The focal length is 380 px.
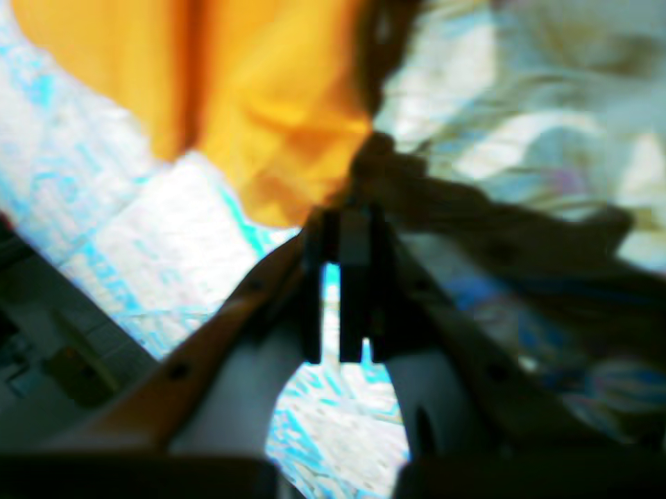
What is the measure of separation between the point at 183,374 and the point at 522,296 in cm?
9.7

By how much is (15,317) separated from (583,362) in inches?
106.11

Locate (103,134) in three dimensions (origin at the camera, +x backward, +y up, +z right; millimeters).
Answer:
(-244, 74, -146)

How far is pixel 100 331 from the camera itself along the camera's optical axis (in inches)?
76.57

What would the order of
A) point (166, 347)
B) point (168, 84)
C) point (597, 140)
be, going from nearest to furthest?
1. point (597, 140)
2. point (168, 84)
3. point (166, 347)

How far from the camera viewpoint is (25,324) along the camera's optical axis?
2.077 meters

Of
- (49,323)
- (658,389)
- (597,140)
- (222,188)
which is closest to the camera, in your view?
(597,140)

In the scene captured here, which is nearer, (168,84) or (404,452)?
(168,84)

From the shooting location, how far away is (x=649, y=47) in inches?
2.67

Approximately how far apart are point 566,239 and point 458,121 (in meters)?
0.041

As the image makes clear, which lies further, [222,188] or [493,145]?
[222,188]

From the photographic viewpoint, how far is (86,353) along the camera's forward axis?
1.731 metres

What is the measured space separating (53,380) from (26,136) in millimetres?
2052

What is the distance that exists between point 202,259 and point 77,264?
0.347 m

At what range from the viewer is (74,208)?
1.223 feet

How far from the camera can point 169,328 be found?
38.8 centimetres

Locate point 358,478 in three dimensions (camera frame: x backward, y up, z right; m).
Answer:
(-0.284, -0.175, 0.020)

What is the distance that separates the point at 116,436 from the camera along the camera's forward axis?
5.2cm

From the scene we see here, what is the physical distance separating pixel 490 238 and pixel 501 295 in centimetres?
2.1

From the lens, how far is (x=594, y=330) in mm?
103

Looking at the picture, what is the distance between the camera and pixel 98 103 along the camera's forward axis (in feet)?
0.740

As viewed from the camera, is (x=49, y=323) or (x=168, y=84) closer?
(x=168, y=84)

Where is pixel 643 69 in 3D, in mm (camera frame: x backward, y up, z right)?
(-70, 35, 60)
